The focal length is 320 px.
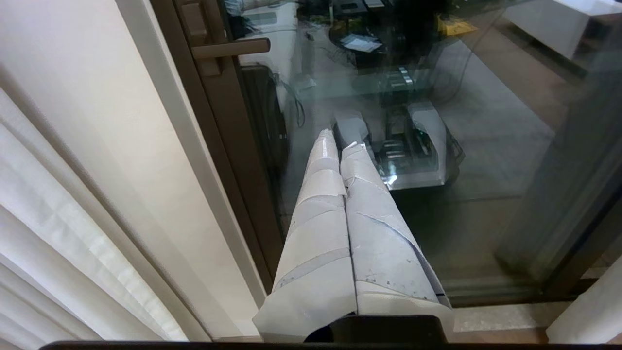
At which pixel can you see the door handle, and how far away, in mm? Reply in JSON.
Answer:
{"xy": [231, 48], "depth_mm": 464}

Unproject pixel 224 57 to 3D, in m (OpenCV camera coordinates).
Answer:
(-0.139, -0.194, 0.485)

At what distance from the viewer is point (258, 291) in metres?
0.916

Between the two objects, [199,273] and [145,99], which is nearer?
[145,99]

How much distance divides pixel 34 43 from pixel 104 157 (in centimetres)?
18.0

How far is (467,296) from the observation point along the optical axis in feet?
3.743

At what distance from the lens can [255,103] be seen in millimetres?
582

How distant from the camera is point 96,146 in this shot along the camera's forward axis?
48.5 cm

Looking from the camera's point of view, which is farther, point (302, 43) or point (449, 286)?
point (449, 286)

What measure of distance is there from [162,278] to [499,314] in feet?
3.705

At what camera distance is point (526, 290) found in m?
1.144

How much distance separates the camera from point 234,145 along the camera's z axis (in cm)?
60.4

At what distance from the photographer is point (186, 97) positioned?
1.705 ft

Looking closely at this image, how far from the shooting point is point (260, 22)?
0.495 metres

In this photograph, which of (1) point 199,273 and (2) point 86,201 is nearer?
(2) point 86,201

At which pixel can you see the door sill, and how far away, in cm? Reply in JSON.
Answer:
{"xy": [500, 316], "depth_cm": 111.7}

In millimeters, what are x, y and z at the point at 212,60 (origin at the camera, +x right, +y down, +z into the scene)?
(-158, -188, 484)

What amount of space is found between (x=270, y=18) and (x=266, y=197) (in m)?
0.371

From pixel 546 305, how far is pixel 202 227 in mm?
1249
